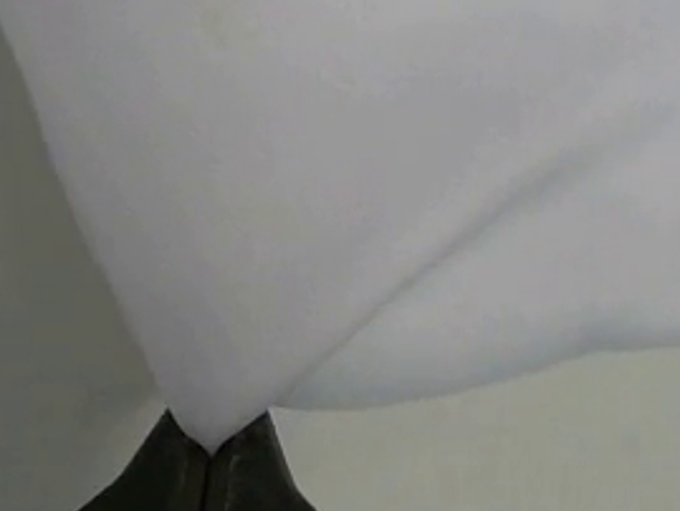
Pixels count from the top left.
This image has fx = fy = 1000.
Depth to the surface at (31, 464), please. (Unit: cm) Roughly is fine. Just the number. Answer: 18
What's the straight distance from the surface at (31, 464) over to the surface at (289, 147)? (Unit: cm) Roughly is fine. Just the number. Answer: 8
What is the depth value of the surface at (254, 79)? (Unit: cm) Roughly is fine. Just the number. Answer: 14
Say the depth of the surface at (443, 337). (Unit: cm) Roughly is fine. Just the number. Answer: 16
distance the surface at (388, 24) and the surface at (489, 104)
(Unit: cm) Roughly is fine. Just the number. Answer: 2
